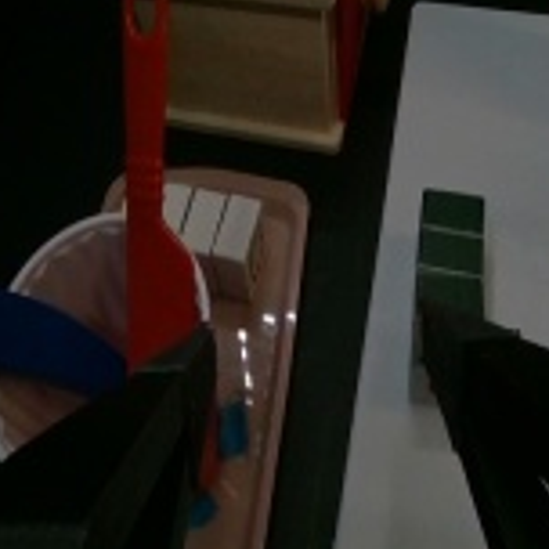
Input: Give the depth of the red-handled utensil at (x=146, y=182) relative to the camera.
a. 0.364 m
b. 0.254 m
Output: b.
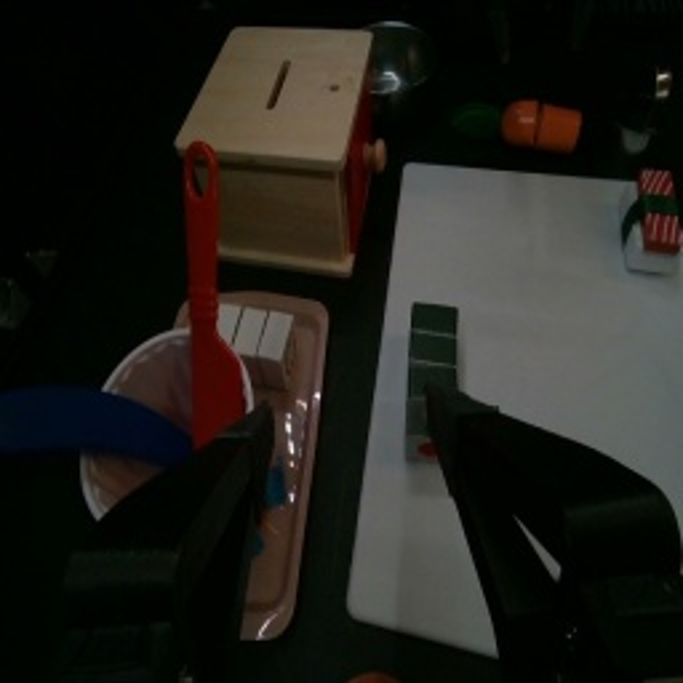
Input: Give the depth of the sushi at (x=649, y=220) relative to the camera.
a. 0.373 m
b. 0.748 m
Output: a.
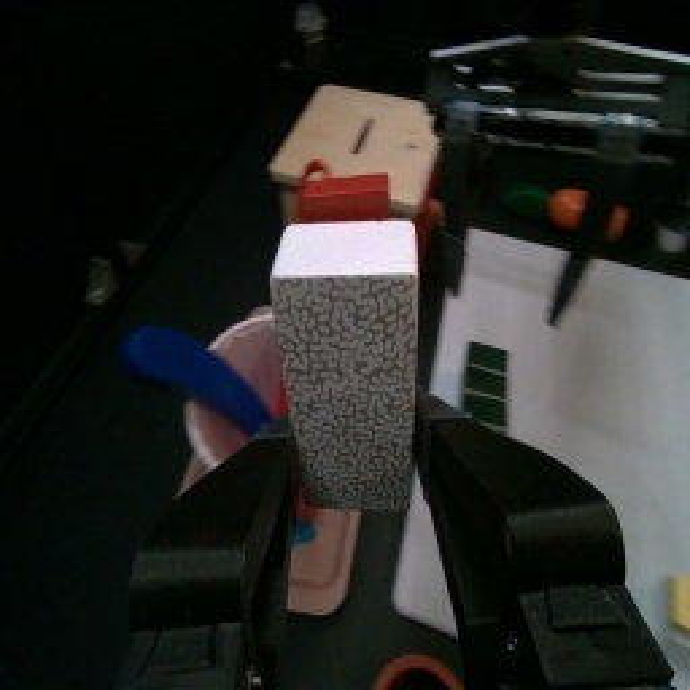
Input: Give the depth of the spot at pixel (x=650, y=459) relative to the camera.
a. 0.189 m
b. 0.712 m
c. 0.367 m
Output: c.
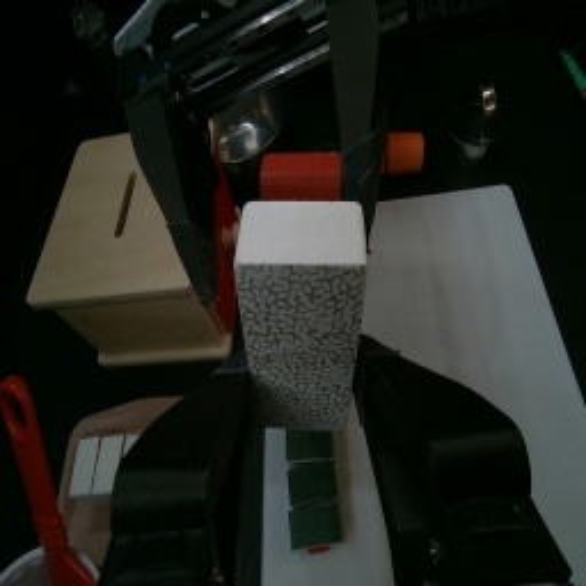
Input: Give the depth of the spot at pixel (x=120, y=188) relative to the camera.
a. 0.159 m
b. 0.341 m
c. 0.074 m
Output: b.
